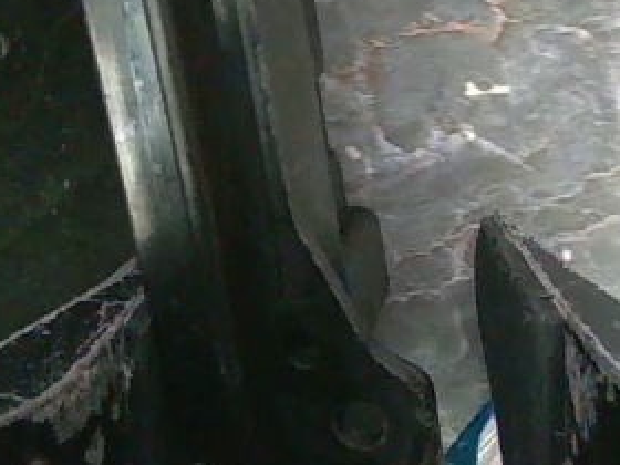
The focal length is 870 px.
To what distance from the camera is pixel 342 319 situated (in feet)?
0.323

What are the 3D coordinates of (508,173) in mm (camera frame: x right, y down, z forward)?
(44, -13, 192)

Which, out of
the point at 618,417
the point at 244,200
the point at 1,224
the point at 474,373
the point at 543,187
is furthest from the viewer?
the point at 1,224

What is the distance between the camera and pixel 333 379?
100 mm

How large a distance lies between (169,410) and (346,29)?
0.365ft

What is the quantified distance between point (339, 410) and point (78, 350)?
2.9 cm

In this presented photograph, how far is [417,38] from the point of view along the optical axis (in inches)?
7.37

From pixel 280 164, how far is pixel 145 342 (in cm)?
2.5

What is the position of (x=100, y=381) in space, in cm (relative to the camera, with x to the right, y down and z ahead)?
(-1.9, 1.4, 8.4)

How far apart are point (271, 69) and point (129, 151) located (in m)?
0.017

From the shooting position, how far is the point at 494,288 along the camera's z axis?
0.125 meters

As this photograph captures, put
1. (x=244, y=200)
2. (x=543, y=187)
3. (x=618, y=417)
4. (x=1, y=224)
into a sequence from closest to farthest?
1. (x=618, y=417)
2. (x=244, y=200)
3. (x=543, y=187)
4. (x=1, y=224)

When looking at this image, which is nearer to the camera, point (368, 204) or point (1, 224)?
point (368, 204)

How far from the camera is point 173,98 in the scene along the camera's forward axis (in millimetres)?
86

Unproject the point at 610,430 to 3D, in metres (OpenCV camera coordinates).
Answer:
(0.025, 0.016, 0.072)

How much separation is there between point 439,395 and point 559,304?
12.1 cm

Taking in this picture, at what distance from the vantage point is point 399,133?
0.196 m

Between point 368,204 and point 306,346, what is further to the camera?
point 368,204

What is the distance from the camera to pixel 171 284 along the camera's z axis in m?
0.098

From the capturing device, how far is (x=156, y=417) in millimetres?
100

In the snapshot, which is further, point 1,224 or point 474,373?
point 1,224

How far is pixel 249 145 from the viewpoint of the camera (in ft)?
0.294
